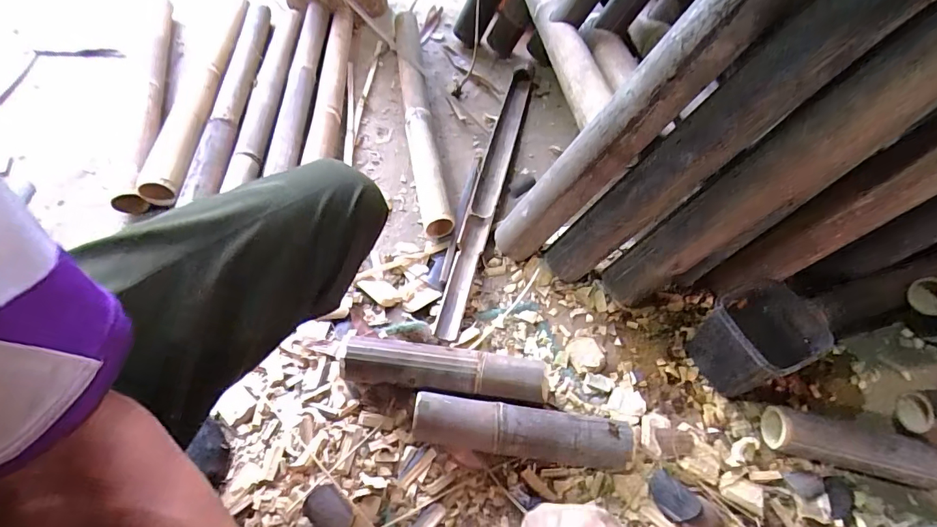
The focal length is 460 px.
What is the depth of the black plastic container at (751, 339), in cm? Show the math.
Endpoints: (699, 370), (821, 309)
Real span ≈ 18.4 cm
Apparent span = √((821 - 699)² + (370 - 309)²) = 136 px
Depth = focal length · real span / apparent span = 460 · 18.4 / 136 = 62.2 cm
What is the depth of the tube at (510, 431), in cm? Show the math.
Endpoints: (413, 415), (633, 449)
Real span ≈ 27.2 cm
Apparent span = √((633 - 413)² + (449 - 415)²) = 223 px
Depth = focal length · real span / apparent span = 460 · 27.2 / 223 = 56.1 cm
